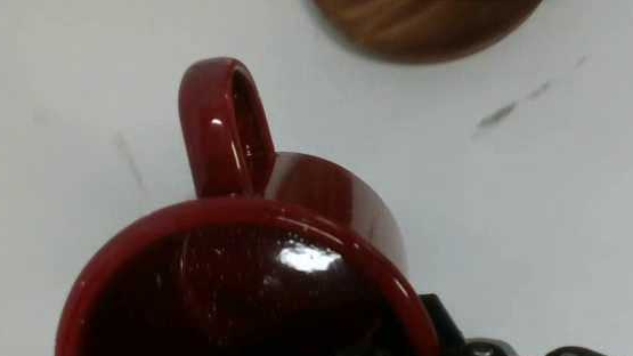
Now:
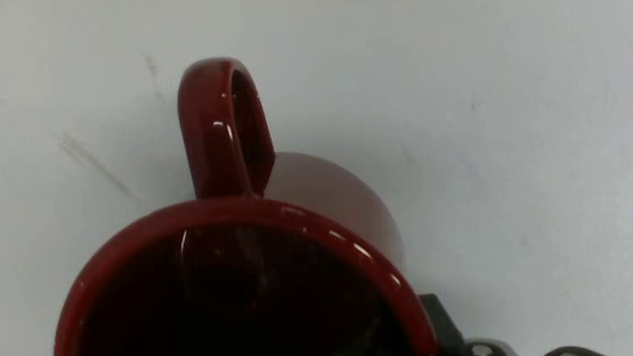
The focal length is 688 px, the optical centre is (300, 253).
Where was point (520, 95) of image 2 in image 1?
[421, 217]
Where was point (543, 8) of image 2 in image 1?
[455, 168]
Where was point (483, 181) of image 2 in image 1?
hidden
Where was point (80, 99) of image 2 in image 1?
[145, 109]
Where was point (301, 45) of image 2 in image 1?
[298, 131]
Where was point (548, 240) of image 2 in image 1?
hidden
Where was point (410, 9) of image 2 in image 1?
[374, 136]
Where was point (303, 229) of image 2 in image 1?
moved
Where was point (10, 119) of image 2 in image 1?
[95, 104]
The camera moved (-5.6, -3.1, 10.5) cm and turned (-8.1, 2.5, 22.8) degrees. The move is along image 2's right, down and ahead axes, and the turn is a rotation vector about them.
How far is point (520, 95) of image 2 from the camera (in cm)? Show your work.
Match in image 1: (421, 217)
Lens distortion: small
With the camera's turn undone = (421, 217) rotated by (8.1, -2.5, -22.8) degrees = (350, 82)
Parallax in x = 350 - 520 = -170 px
Pixels from centre = 350 - 300 = 50 px
Depth = (focal length * move right - pixels from centre * move ahead) / parallax = (688 * (-5.6) - 50 * 10.5) / (-170) = (-3852.8 - 525) / (-170) = -4377.8 / (-170) = 25.8 cm
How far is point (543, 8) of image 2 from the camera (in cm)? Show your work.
Match in image 1: (455, 168)
Lens distortion: small
With the camera's turn undone = (455, 168) rotated by (8.1, -2.5, -22.8) degrees = (364, 21)
Parallax in x = 364 - 543 = -179 px
Pixels from centre = 364 - 300 = 64 px
Depth = (focal length * move right - pixels from centre * move ahead) / parallax = (688 * (-5.6) - 64 * 10.5) / (-179) = (-3852.8 - 672) / (-179) = -4524.8 / (-179) = 25.3 cm
